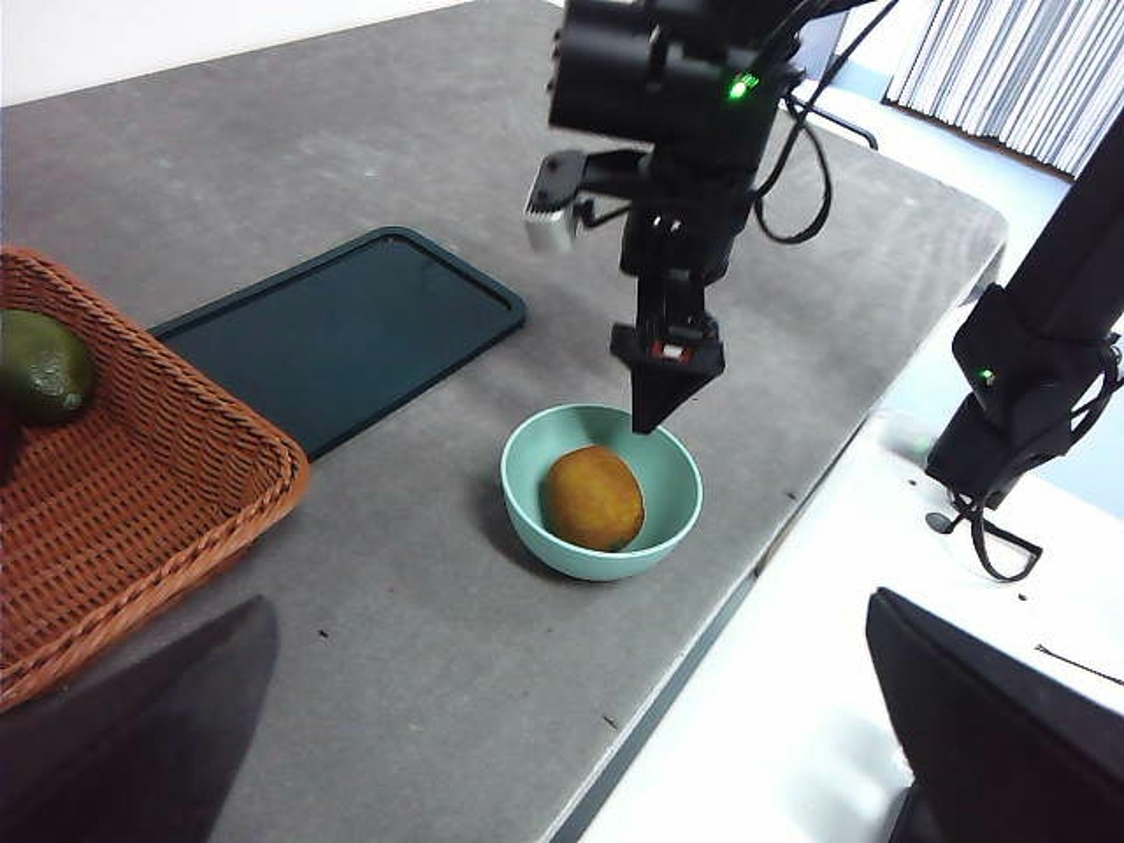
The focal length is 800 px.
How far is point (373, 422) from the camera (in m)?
0.540
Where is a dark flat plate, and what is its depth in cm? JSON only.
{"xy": [343, 336], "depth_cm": 59.1}
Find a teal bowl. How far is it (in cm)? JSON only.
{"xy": [527, 520], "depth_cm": 44.0}
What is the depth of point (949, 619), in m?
0.498
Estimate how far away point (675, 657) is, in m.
0.451
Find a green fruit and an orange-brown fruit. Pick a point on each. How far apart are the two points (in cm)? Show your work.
Green fruit: pixel (37, 366), depth ~ 44.8 cm
Orange-brown fruit: pixel (594, 496), depth ~ 46.8 cm
Difference in the image plane ~ 32.1 cm
Depth difference = 46.8 - 44.8 = 2.0 cm
Straight-line distance = sqrt(difference in the image plane**2 + depth difference**2) = sqrt(32.1**2 + 2.0**2) = 32.2 cm
